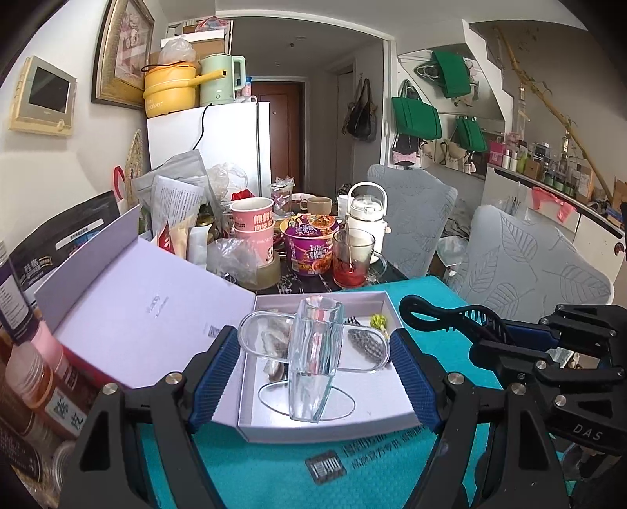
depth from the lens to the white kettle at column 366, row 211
The white kettle at column 366, row 211 lies at roughly 52.0 cm from the camera.

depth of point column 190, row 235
Point column 190, row 235 lies at roughly 39.3 cm from the camera.

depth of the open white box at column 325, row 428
The open white box at column 325, row 428 lies at roughly 20.6 cm from the camera.

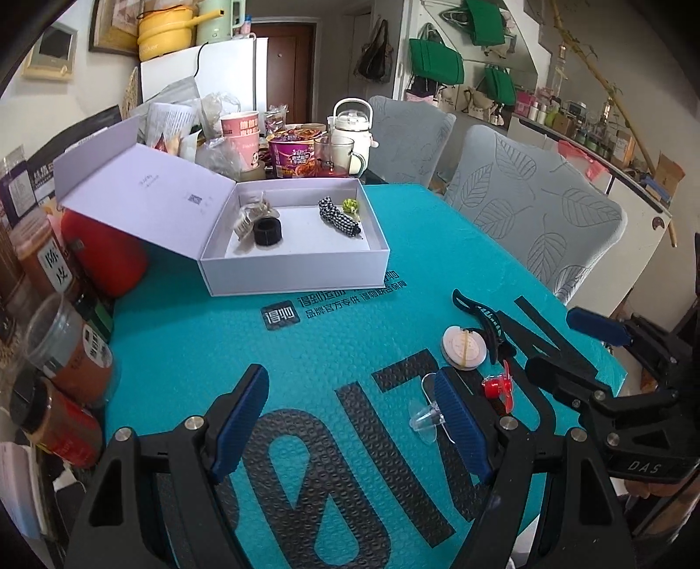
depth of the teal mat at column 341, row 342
The teal mat at column 341, row 342 lies at roughly 27.8 cm from the camera.

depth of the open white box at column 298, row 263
The open white box at column 298, row 263 lies at roughly 29.4 cm from the camera.

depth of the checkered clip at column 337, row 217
The checkered clip at column 337, row 217 lies at roughly 40.5 cm from the camera.

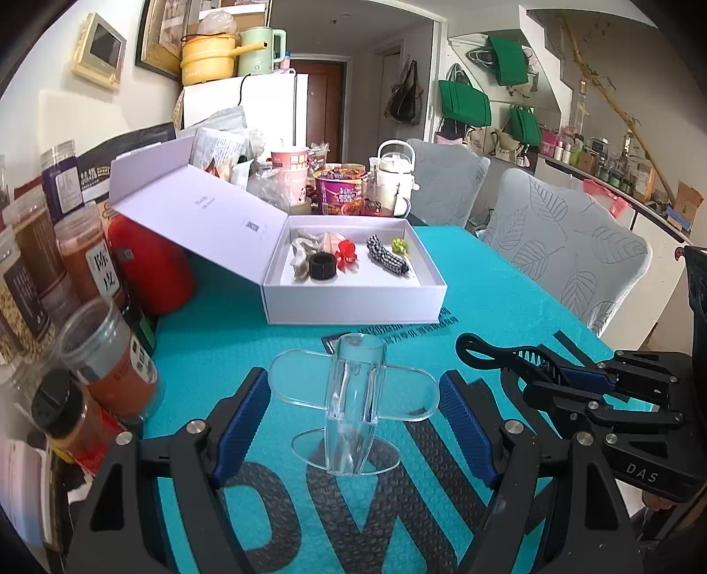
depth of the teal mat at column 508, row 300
The teal mat at column 508, row 300 lies at roughly 39.5 cm from the camera.

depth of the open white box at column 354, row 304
The open white box at column 354, row 304 lies at roughly 32.1 cm from the camera.

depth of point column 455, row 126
Point column 455, row 126 lies at roughly 165.4 cm from the camera.

